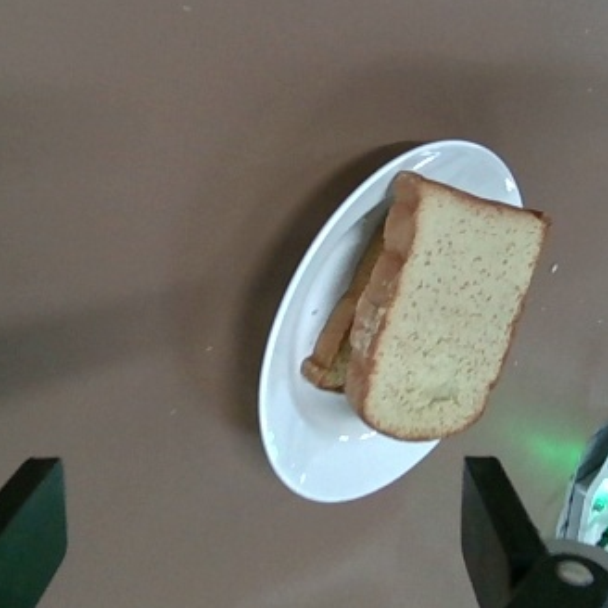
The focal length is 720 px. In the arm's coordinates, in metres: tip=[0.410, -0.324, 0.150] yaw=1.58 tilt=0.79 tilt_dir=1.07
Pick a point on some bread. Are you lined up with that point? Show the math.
Bread: at (442, 299)
Going straight down, the gripper lands at: (8, 242)
Gap right in the image ≈ 0.189 m
Gap up in the image ≈ -0.081 m
Image right, in the arm's axes = (cos(yaw), sin(yaw)) = (cos(1.58), sin(1.58)) = (-0.009, 1.000)
Image up, in the arm's axes = (-sin(yaw), cos(yaw)) = (-1.000, -0.009)
Move = gap right × image right + gap up × image up = 0.189 × (-0.009, 1.000) + (-0.081) × (-1.000, -0.009) = (0.079, 0.190) m
New position = tip + move = (0.410, -0.324) + (0.079, 0.190) = (0.489, -0.134) m
Distance to move = √(0.079² + 0.190²) = 0.206 m
Lined up (within 0.02 m)? 0.206 ≥ 0.02, so no
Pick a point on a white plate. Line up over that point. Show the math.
White plate: at (327, 455)
Going straight down, the gripper lands at: (8, 242)
Gap right in the image ≈ 0.142 m
Gap up in the image ≈ -0.186 m
Image right, in the arm's axes = (cos(yaw), sin(yaw)) = (cos(1.58), sin(1.58)) = (-0.009, 1.000)
Image up, in the arm's axes = (-sin(yaw), cos(yaw)) = (-1.000, -0.009)
Move = gap right × image right + gap up × image up = 0.142 × (-0.009, 1.000) + (-0.186) × (-1.000, -0.009) = (0.185, 0.144) m
New position = tip + move = (0.410, -0.324) + (0.185, 0.144) = (0.595, -0.180) m
Distance to move = √(0.185² + 0.144²) = 0.234 m
Lined up to begin with (within 0.02 m)? 0.234 ≥ 0.02, so no
